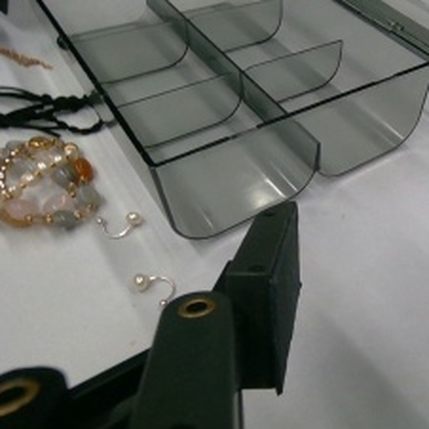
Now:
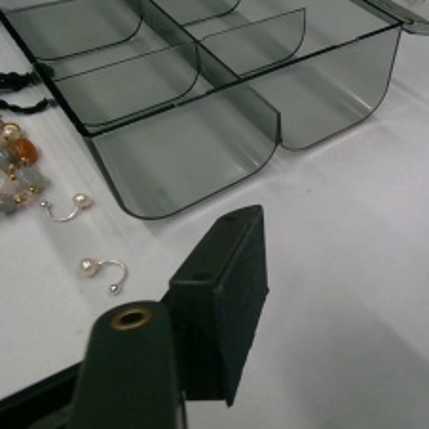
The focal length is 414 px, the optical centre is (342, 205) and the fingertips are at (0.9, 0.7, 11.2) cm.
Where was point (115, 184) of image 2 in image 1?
[170, 208]
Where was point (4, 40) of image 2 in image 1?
[64, 63]
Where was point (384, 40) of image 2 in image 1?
[419, 77]
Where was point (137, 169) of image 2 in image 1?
[190, 195]
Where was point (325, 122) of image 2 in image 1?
[360, 150]
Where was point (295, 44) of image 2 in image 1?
[330, 72]
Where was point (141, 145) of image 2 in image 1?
[195, 172]
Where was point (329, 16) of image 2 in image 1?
[362, 45]
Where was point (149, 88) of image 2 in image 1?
[194, 113]
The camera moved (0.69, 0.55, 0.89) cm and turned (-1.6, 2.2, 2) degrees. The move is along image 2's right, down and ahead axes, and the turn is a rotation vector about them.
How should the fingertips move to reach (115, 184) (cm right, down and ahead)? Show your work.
Same point in image 1: (170, 208)
Lens distortion: small
Corrected for the turn = (170, 208) rotated by (1.6, -2.2, -2) degrees = (151, 203)
Shift in x = 151 - 115 = 36 px
Pixels from centre = 151 - 342 = -191 px
Depth = (focal length * move right - pixels from centre * move ahead) / shift = (414 * 0.69 - (-191) * 0.89) / 36 = (285.66 - (-169.99)) / 36 = 455.65 / 36 = 12.7 cm
Right of the camera = (x - centre x) * depth / focal length = (115 - 342) * 12.7 / 414 = -7.0 cm
Down from the camera = (y - centre y) * depth / focal length = (184 - 205) * 12.7 / 414 = -0.6 cm
Offset = (right, down, depth) - fingertips = (-7.0, -0.6, 12.7) - (0.9, 0.7, 11.2) = (-7.9, -1.3, 1.5) cm
Would the fingertips close on that exact spot? no
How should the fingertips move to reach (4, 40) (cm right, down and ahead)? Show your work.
Same point in image 1: (64, 63)
Lens distortion: small
Corrected for the turn = (64, 63) rotated by (1.6, -2.2, -2) degrees = (32, 56)
Shift in x = 32 - 4 = 28 px
Pixels from centre = 32 - 342 = -310 px
Depth = (focal length * move right - pixels from centre * move ahead) / shift = (414 * 0.69 - (-310) * 0.89) / 28 = (285.66 - (-275.9)) / 28 = 561.56 / 28 = 20.1 cm
Right of the camera ≈ -16.6 cm
Down from the camera ≈ -8.1 cm
Offset = (right, down, depth) - fingertips = (-16.6, -8.1, 20.1) - (0.9, 0.7, 11.2) = (-17.5, -8.8, 8.9) cm
Would the fingertips close on that exact spot? no
